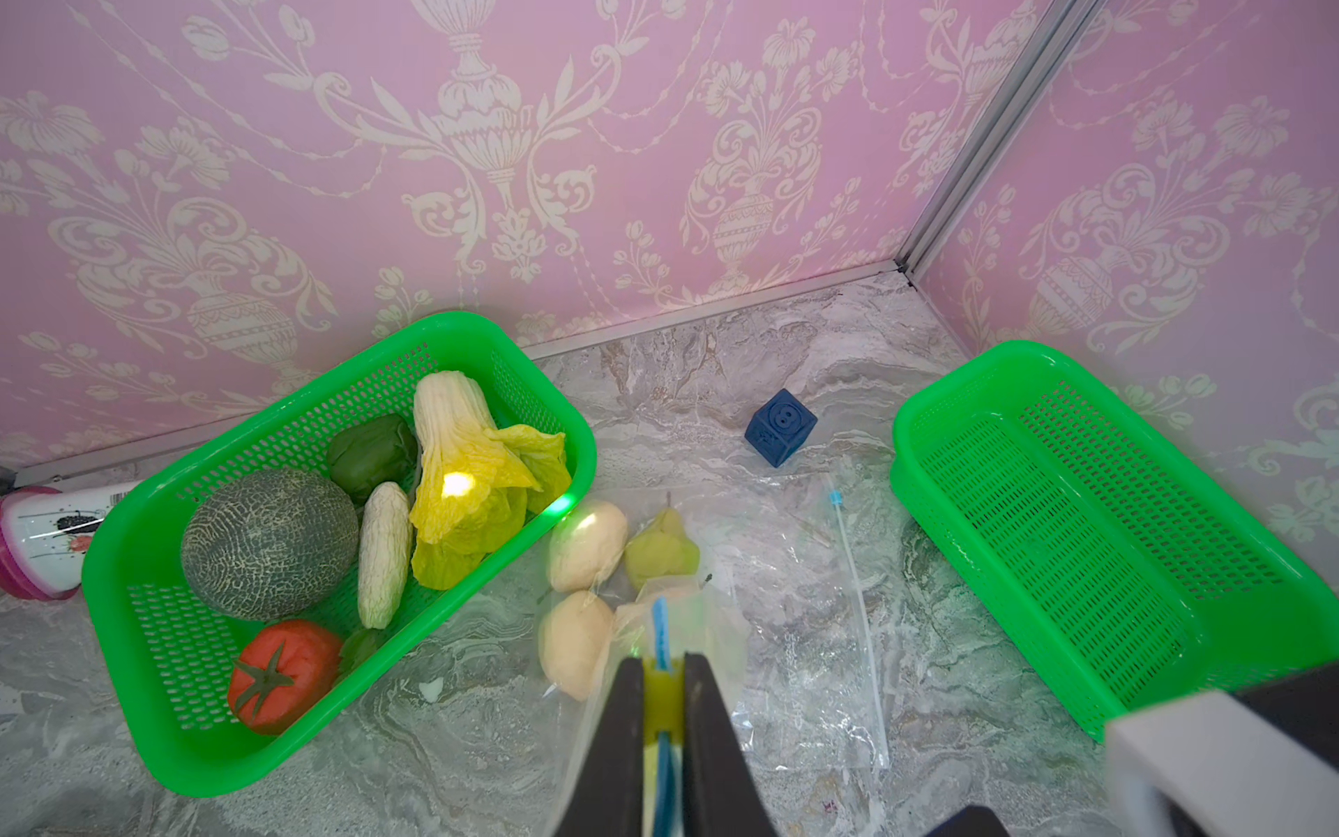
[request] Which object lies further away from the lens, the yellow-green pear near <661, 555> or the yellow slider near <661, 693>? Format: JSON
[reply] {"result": "yellow-green pear"}
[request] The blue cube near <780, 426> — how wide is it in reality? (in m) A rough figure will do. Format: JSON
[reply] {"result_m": 0.07}
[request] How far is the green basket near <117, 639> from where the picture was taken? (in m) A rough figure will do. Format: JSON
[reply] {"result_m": 0.35}
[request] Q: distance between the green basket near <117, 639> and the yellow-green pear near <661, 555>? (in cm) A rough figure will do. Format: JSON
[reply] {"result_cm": 42}
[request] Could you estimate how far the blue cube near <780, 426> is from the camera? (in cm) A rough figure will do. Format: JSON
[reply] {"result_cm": 53}
